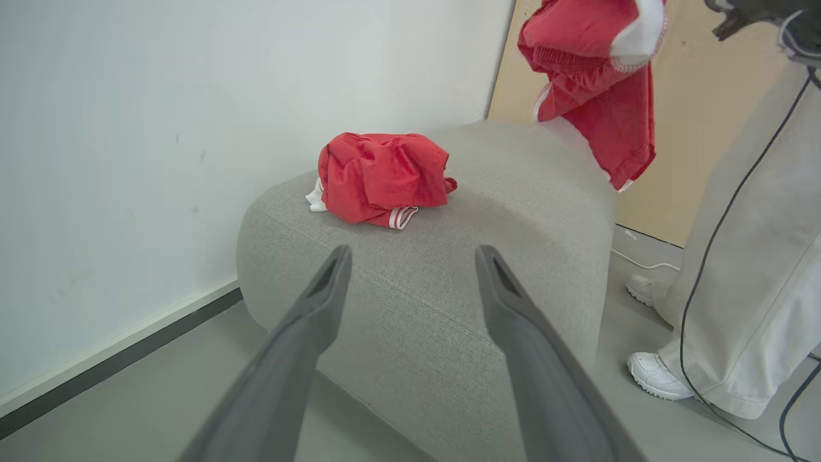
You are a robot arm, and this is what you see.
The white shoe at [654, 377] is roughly 0.070 m across.
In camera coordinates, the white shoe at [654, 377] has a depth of 0.672 m.
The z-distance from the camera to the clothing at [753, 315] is 0.521 m.
